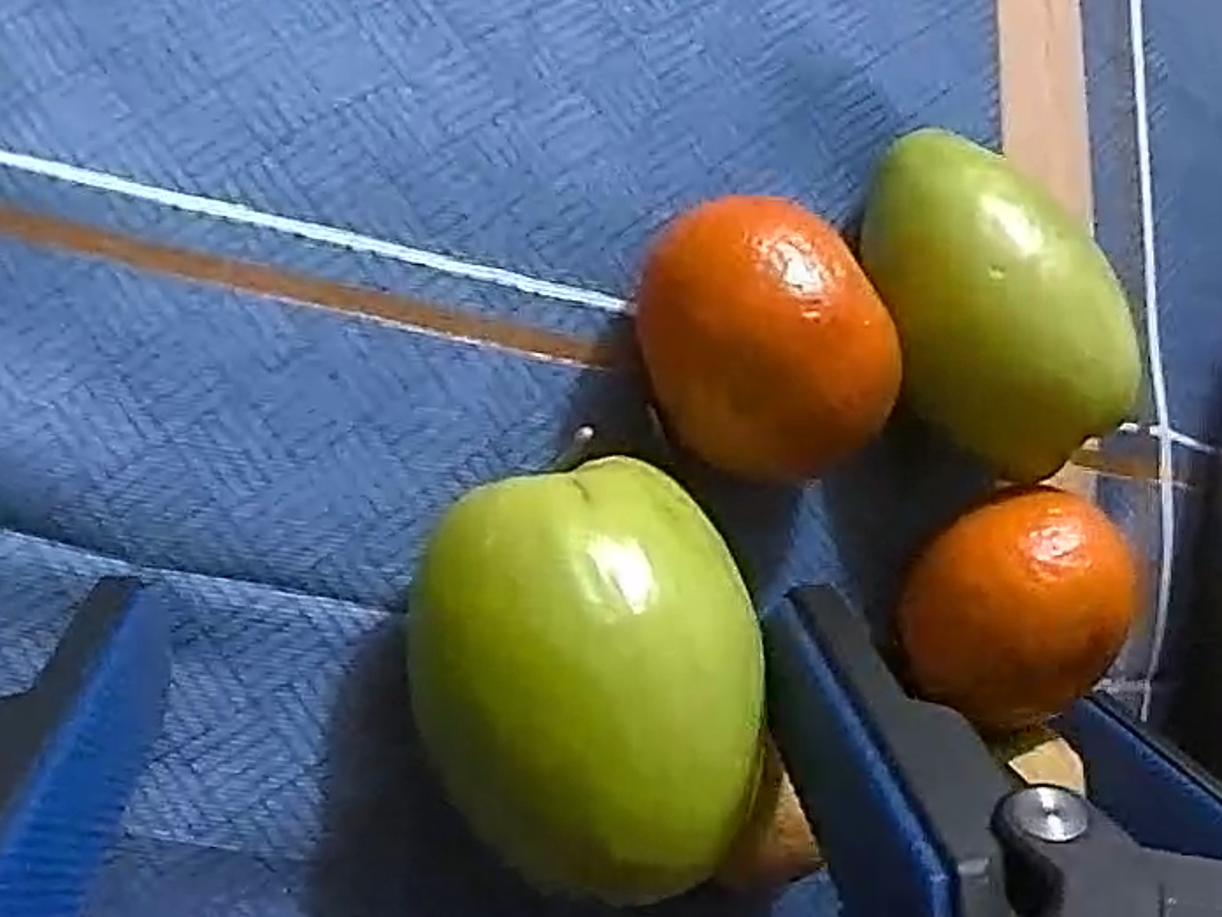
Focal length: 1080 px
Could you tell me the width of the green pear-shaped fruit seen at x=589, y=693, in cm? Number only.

3.7

